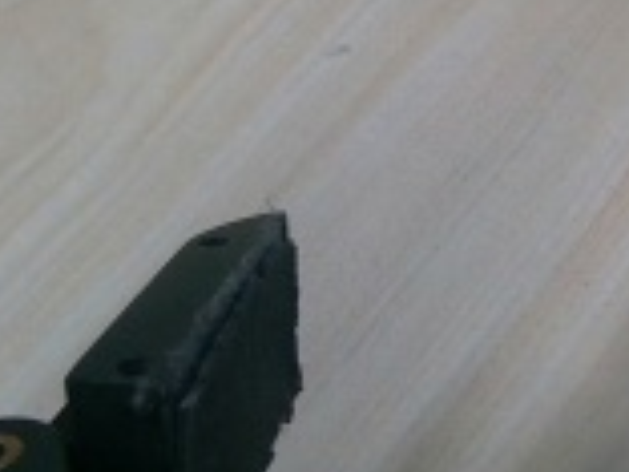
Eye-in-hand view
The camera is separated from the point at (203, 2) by 18 centimetres.
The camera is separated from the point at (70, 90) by 17 centimetres.
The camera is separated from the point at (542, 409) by 13 centimetres.
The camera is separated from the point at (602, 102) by 15 centimetres.
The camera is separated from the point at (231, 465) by 8 centimetres.
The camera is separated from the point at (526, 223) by 15 centimetres.
